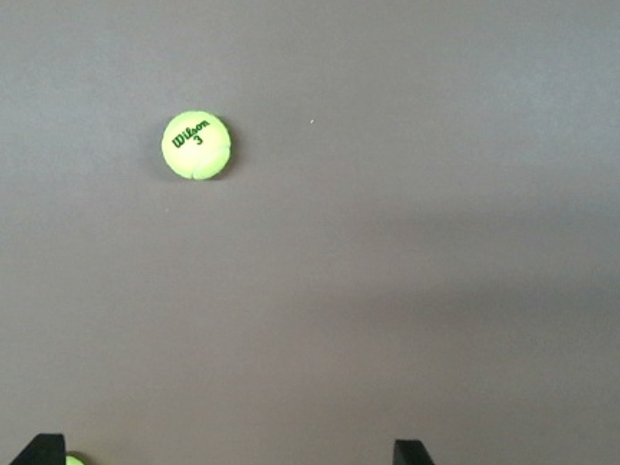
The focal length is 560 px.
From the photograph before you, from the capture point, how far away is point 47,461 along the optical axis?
13.2 cm

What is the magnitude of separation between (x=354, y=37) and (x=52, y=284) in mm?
425

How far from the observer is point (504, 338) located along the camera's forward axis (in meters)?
0.646

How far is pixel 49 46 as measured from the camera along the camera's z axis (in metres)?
0.571

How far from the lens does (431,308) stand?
25.02 inches

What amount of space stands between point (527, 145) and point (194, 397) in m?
0.465

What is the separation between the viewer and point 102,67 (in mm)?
578

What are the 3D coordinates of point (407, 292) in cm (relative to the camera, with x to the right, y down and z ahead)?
(10.8, 6.8, 63.1)

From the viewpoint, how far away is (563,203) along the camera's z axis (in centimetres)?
63.0

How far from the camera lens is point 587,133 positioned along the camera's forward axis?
62.2 centimetres

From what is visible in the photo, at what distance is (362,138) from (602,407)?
0.422m

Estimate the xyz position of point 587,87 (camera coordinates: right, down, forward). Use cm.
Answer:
(29.1, -15.2, 61.6)

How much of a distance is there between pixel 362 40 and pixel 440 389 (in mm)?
398

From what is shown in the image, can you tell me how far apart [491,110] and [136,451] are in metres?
0.558

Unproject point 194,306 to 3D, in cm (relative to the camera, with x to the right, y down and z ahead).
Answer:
(-13.2, 8.4, 61.7)

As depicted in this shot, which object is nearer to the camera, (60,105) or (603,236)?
(60,105)

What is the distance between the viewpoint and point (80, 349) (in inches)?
24.19

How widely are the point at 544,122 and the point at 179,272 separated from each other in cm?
42.7

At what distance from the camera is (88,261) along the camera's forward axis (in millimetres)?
602
